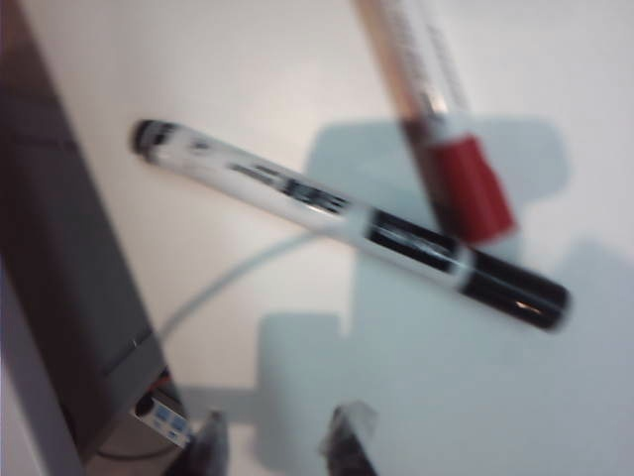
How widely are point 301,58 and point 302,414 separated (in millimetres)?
128

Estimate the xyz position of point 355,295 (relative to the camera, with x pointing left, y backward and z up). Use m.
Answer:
(-0.012, -0.161, -0.021)

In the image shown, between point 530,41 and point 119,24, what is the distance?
136 mm

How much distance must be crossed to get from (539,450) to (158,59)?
19.2 centimetres

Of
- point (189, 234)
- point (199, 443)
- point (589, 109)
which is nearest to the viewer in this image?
point (199, 443)

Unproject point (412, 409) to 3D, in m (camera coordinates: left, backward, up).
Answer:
(-0.033, -0.166, -0.063)

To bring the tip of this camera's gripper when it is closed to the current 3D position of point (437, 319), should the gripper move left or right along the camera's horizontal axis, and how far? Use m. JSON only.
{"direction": "right", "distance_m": 0.049}

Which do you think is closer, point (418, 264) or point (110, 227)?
point (418, 264)

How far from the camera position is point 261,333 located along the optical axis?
16.8 cm

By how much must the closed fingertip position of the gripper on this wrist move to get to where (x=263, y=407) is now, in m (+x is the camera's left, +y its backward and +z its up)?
(0.014, -0.078, -0.028)

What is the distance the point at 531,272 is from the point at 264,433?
0.12 metres

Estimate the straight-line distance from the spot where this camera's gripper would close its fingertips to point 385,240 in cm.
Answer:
6.6

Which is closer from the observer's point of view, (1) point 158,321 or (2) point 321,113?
(2) point 321,113

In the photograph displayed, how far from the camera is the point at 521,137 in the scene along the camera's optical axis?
145 millimetres

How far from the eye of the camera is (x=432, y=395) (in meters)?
0.16

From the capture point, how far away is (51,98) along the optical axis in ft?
0.54

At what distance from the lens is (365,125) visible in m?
0.15

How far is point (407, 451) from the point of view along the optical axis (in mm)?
169

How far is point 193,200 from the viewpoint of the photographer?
0.16 metres

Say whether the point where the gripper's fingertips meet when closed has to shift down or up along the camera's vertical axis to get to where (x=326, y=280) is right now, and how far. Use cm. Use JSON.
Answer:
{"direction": "up", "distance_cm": 2.2}

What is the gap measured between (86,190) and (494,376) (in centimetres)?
16.3

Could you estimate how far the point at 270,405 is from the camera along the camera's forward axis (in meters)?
0.17

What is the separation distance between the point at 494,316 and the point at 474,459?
0.06 m

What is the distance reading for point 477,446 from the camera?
0.541 ft

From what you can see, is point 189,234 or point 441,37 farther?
point 189,234

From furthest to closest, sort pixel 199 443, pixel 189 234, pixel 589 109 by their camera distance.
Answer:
pixel 189 234, pixel 589 109, pixel 199 443

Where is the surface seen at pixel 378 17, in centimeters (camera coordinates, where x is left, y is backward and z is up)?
(-1.7, -13.8, 6.7)
